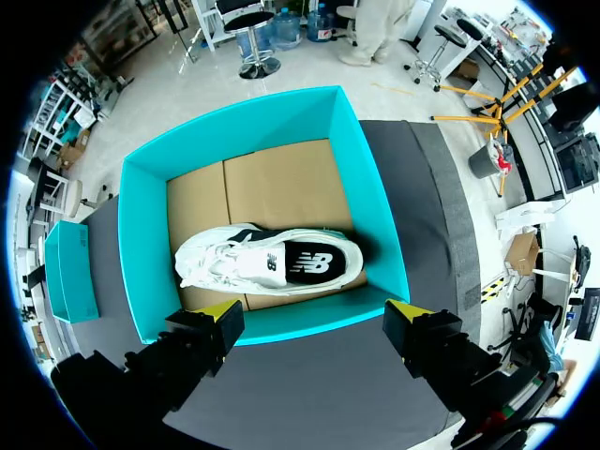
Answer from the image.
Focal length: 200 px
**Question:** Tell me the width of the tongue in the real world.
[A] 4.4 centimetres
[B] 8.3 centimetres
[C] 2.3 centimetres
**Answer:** A

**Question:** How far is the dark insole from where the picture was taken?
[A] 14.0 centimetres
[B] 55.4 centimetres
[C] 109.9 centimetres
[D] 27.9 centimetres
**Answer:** D

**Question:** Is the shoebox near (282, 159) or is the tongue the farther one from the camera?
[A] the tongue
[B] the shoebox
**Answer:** B

